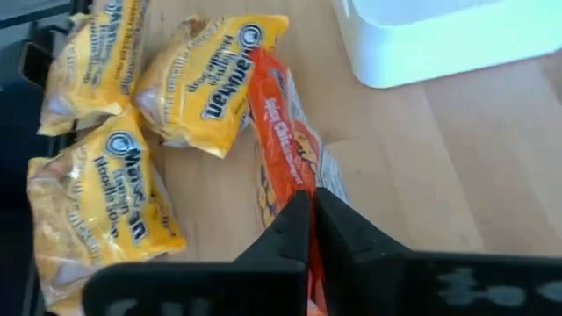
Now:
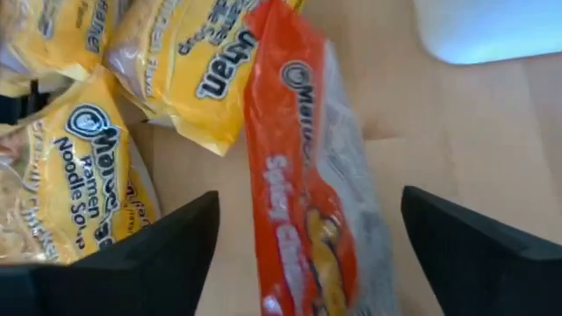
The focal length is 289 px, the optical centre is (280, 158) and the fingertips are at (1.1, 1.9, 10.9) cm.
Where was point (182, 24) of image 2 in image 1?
[189, 72]
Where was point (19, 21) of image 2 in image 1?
[68, 79]
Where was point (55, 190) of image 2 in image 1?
[93, 196]
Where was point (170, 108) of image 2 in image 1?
[183, 129]
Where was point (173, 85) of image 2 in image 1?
[185, 112]
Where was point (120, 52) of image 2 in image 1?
[144, 94]
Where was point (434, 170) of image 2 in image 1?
[373, 161]
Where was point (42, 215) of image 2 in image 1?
[83, 216]
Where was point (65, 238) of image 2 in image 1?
[102, 232]
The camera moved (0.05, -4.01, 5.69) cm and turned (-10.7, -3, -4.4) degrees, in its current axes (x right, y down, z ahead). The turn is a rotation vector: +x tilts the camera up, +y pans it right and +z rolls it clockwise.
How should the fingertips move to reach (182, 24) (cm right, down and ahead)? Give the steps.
Same point in image 1: (189, 72)
Lens distortion: small
Without the rotation = (189, 72) rotated by (10.7, 3, 4.4) degrees = (208, 4)
Parallax in x = 208 - 182 = 26 px
Pixels from centre = 208 - 280 = -72 px
Depth = (focal length * move right - pixels from centre * move ahead) / parallax = (289 * 0.05 - (-72) * 5.69) / 26 = (14.45 - (-409.68)) / 26 = 424.13 / 26 = 16.3 cm
Right of the camera = (x - centre x) * depth / focal length = (182 - 280) * 16.3 / 289 = -5.5 cm
Down from the camera = (y - centre y) * depth / focal length = (24 - 158) * 16.3 / 289 = -7.6 cm
Offset = (right, down, depth) - fingertips = (-5.5, -7.6, 16.3) - (1.1, 1.9, 10.9) = (-6.6, -9.5, 5.4) cm
If I closed now, would that point be between the fingertips? no
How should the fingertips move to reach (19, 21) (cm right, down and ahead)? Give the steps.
Same point in image 1: (68, 79)
Lens distortion: small
Without the rotation = (68, 79) rotated by (10.7, 3, 4.4) degrees = (84, 5)
Parallax in x = 84 - 19 = 65 px
Pixels from centre = 84 - 280 = -196 px
Depth = (focal length * move right - pixels from centre * move ahead) / parallax = (289 * 0.05 - (-196) * 5.69) / 65 = (14.45 - (-1115.24)) / 65 = 1129.69 / 65 = 17.4 cm
Right of the camera ≈ -15.9 cm
Down from the camera ≈ -8.3 cm
Offset = (right, down, depth) - fingertips = (-15.9, -8.3, 17.4) - (1.1, 1.9, 10.9) = (-17.0, -10.2, 6.5) cm
If I closed now, would that point be between the fingertips? no
